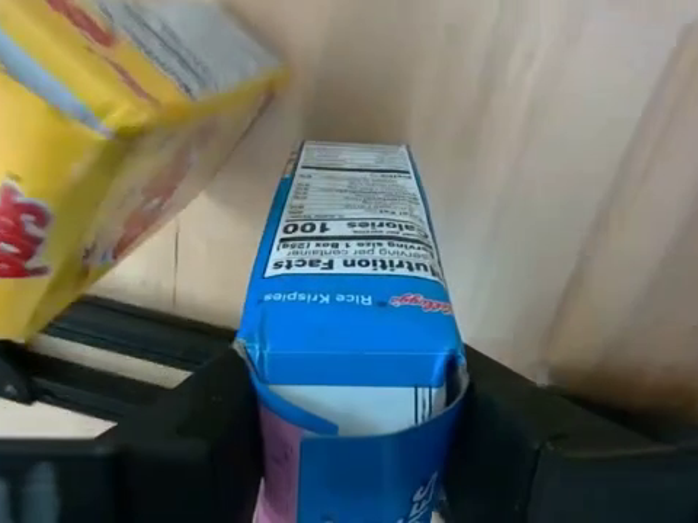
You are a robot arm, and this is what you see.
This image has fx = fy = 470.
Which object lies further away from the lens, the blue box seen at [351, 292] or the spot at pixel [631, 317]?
spot at pixel [631, 317]
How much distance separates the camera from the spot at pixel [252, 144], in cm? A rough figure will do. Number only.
21
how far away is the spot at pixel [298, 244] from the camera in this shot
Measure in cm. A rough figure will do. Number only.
10
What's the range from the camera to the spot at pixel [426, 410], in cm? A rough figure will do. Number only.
8
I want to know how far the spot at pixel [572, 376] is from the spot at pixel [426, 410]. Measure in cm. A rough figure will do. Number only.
19
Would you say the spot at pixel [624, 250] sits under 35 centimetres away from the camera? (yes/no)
Yes.
